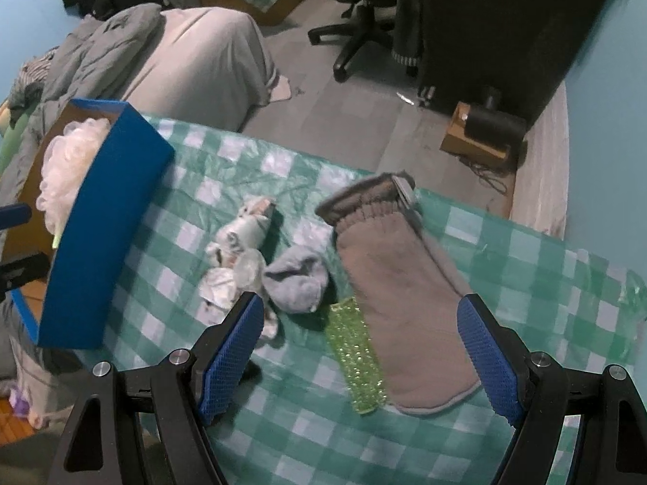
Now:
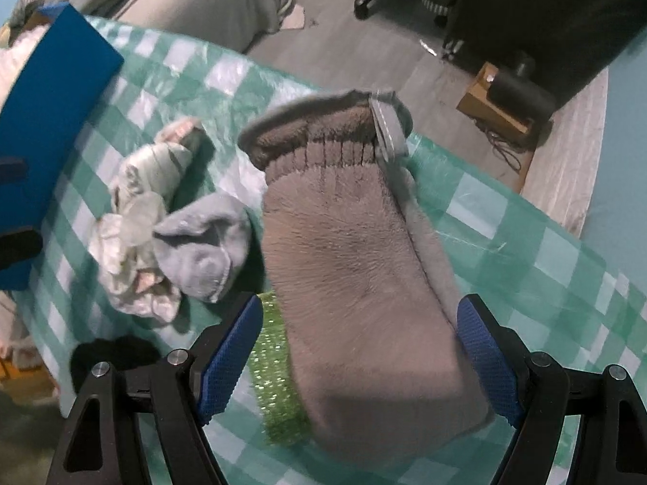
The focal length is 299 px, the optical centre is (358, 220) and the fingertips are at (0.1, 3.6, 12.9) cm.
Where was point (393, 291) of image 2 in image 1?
[424, 282]
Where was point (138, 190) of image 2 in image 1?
[239, 249]
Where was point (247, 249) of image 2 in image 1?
[327, 275]
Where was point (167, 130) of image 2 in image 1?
[249, 206]
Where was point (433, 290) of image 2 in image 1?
[447, 279]
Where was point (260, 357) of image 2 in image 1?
[343, 346]
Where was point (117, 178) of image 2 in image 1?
[216, 243]
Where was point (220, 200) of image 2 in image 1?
[304, 247]
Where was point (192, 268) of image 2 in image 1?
[298, 289]
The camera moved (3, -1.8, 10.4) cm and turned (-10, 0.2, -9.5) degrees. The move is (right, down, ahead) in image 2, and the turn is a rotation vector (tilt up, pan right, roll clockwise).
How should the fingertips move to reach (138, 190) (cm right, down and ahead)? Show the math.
In image 1: (239, 249)
Lens distortion: too large to triangulate
Depth ≈ 14.8 cm
Right of the camera ≈ -13.7 cm
Down from the camera ≈ -1.9 cm
From the fingertips = (right, down, depth) - fingertips = (-13.7, -1.9, 14.8) - (0.1, 3.6, 12.9) = (-13.8, -5.5, 1.9) cm
Between the fingers? no
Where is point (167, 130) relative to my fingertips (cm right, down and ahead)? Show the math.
In image 1: (249, 206)
Lens distortion: too large to triangulate
Depth ≈ 16.5 cm
Right of the camera ≈ -12.9 cm
Down from the camera ≈ -6.1 cm
From the fingertips = (right, down, depth) - fingertips = (-12.9, -6.1, 16.5) - (0.1, 3.6, 12.9) = (-13.0, -9.7, 3.6) cm
Between the fingers? no
